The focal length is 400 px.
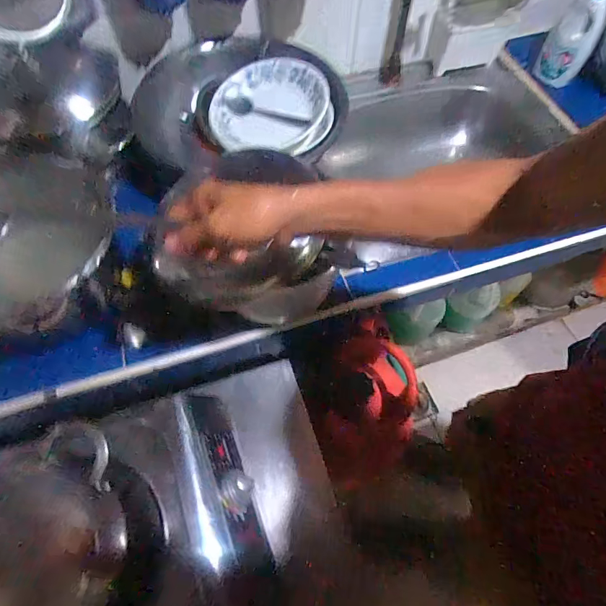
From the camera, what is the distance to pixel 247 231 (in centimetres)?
36.0

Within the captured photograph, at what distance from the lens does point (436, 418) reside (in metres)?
1.283

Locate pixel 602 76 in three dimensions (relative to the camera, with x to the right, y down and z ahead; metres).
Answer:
(0.682, -0.515, 0.905)

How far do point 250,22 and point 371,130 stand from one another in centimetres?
34.6

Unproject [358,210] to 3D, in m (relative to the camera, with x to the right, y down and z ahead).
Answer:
(0.051, -0.085, 0.368)

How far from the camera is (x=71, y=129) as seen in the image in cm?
64.6

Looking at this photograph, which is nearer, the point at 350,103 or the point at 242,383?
the point at 242,383

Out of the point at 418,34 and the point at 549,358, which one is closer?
the point at 418,34

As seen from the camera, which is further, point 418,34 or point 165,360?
point 418,34

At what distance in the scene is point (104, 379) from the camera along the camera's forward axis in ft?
1.974

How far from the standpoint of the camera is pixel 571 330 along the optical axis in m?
1.427

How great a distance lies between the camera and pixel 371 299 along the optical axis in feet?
2.192

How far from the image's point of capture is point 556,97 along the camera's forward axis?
941 mm

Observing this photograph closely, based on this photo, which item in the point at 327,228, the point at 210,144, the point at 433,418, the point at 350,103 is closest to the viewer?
the point at 327,228

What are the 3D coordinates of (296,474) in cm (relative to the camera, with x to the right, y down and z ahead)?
(-1.2, 31.1, 74.2)

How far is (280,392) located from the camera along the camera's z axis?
2.533ft

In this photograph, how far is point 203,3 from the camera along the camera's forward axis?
0.735 meters

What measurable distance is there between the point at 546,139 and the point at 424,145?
33.9 centimetres

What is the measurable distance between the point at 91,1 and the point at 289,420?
839 millimetres

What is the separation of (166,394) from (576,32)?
109.6 cm

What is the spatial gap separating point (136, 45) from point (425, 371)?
47.11 inches

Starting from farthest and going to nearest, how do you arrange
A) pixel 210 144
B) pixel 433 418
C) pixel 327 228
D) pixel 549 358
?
pixel 549 358 > pixel 433 418 > pixel 210 144 > pixel 327 228

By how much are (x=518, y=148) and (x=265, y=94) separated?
0.739 meters
